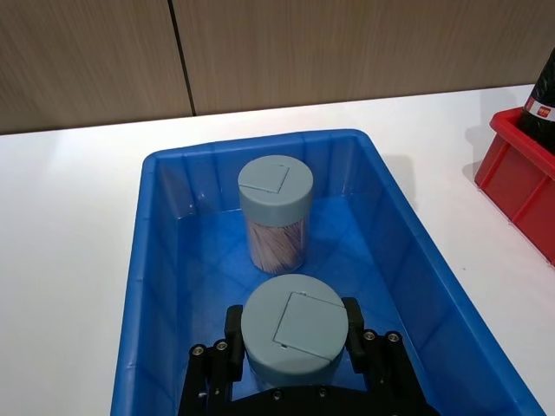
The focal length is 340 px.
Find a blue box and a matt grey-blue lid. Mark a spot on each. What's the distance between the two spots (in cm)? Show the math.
Blue box: pixel (370, 247), depth: about 27.3 cm
Matt grey-blue lid: pixel (274, 182), depth: about 21.5 cm
Gap across the image: about 9.0 cm
Depth gap = 27.3 - 21.5 = 5.8 cm
Straight-line distance = sqrt(gap across the image^2 + depth gap^2) = sqrt(9.0^2 + 5.8^2) = 10.7 cm
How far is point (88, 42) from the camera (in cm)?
35.4
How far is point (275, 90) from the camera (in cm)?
43.2
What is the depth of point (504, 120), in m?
0.292
